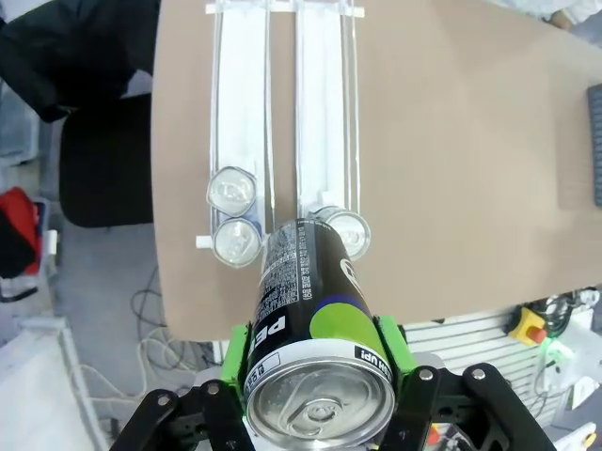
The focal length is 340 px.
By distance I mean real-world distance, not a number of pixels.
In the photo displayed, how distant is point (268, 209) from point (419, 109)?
0.942ft

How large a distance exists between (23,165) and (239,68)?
53.83 inches

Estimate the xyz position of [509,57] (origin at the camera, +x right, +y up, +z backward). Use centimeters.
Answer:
(38.4, 35.4, -50.0)

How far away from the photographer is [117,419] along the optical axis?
1.42m

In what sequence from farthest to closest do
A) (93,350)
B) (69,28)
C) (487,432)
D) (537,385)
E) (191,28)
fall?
(93,350), (537,385), (69,28), (191,28), (487,432)

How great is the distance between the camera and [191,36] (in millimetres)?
431

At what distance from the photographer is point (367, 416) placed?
0.11m

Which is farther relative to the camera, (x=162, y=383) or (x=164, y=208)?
(x=162, y=383)

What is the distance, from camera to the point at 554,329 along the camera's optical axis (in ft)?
2.41

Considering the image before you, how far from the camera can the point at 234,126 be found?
0.46 meters

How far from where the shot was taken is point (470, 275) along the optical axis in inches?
21.55

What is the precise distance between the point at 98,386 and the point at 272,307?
5.829 ft

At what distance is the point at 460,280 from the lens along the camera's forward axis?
1.790ft

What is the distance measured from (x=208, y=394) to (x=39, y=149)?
161.5 cm

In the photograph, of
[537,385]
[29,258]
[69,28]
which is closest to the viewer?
[69,28]

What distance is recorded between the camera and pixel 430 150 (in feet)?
1.66

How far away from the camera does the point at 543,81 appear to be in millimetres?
516

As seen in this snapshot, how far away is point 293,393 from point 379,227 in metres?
0.43

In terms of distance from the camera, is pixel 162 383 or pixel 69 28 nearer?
pixel 69 28

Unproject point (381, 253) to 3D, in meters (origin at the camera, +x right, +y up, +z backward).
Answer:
(0.114, -0.015, -0.518)

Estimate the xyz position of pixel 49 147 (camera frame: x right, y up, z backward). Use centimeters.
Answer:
(-114.5, 42.7, -115.7)

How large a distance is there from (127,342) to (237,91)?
4.477 feet

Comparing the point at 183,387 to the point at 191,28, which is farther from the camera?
the point at 183,387
